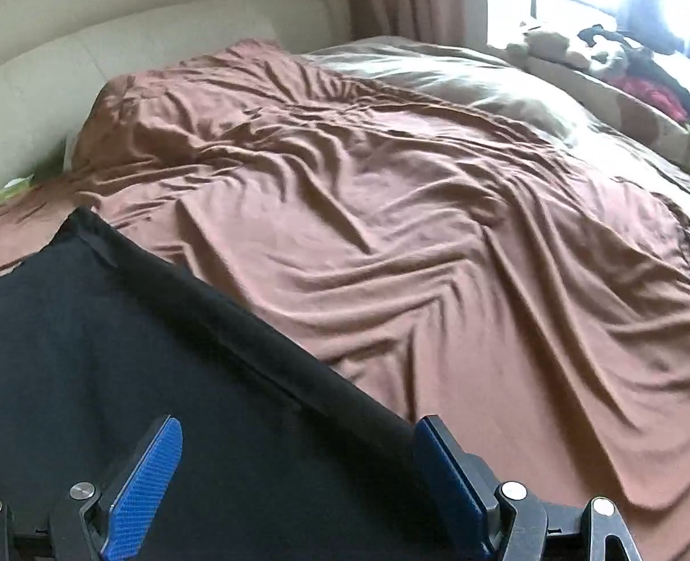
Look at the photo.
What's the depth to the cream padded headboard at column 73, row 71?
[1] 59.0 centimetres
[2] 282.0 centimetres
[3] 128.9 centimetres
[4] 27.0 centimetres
1

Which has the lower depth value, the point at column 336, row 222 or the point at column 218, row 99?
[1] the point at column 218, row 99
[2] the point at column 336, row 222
2

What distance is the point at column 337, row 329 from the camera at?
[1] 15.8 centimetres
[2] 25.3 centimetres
2

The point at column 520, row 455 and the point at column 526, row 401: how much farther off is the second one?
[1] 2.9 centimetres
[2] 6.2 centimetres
1

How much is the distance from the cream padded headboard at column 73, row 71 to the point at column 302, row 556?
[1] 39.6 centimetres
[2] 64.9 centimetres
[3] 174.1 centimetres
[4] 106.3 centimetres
4

